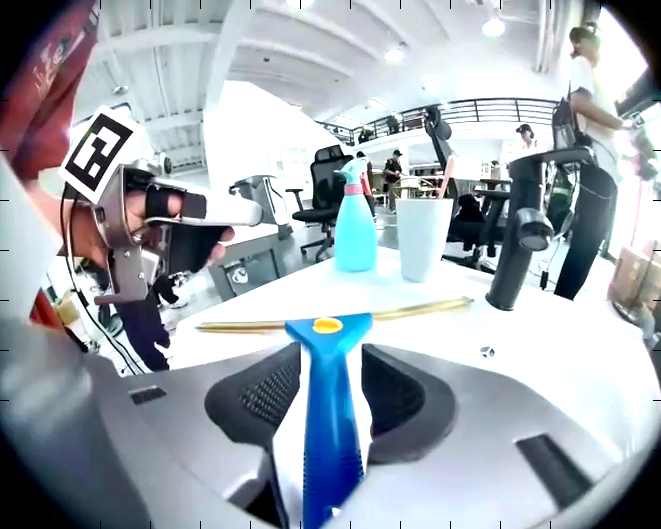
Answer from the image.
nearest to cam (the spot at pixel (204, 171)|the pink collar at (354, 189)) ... the pink collar at (354, 189)
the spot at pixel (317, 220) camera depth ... 141 cm
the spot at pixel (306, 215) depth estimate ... 146 cm
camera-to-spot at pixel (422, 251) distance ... 22 cm
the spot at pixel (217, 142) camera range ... 215 cm
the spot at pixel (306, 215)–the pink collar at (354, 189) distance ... 127 cm
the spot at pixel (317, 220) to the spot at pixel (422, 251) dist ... 127 cm
